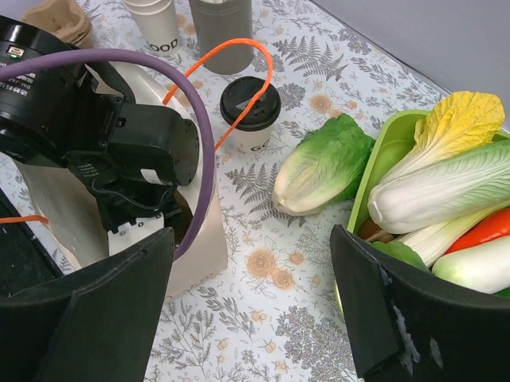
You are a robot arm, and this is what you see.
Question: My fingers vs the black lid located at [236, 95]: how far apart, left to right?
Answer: 2.8 centimetres to the left

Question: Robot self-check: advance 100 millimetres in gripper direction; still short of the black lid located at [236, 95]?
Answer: yes

